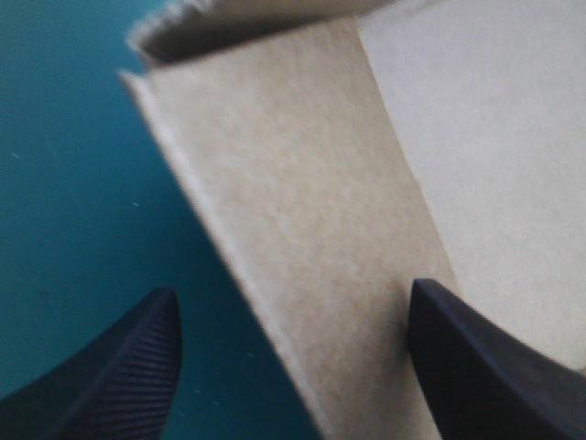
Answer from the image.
For the TCP to aim directly at the cover seen at column 293, row 174, the required in-plane correction is 0.001 meters to the left and 0.043 meters up.
The depth at the cover seen at column 293, row 174 is 0.094 meters.
